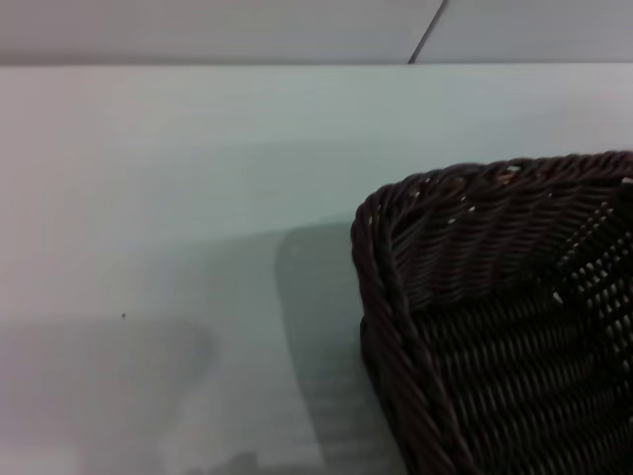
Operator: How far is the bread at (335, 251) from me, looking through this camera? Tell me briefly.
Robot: I can't tell, because I don't see any bread.
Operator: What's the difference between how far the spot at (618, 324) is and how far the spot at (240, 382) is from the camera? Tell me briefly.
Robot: That's about 6.0 cm.
